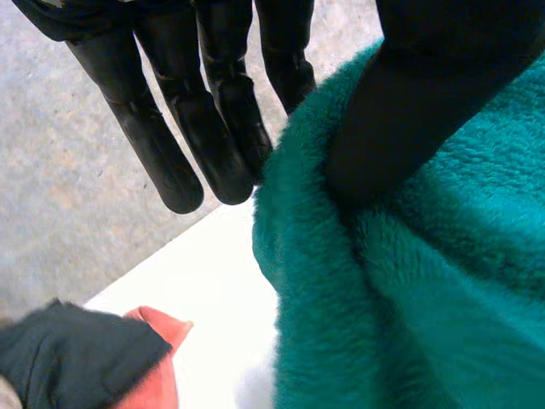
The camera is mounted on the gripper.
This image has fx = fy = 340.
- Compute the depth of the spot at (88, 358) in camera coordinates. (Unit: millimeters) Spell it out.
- Two hundred thirty-one millimetres.
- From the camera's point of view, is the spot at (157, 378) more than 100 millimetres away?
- Yes.
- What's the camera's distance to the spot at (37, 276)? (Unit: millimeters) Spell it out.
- Four hundred ninety millimetres.
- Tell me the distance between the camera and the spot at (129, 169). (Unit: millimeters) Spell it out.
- Five hundred fourteen millimetres.
